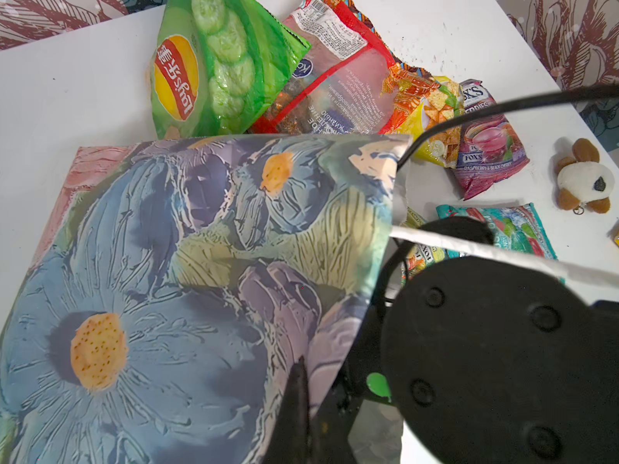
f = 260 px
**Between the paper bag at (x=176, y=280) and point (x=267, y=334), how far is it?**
61 mm

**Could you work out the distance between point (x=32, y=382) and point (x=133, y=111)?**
304 mm

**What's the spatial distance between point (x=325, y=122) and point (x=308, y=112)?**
23 mm

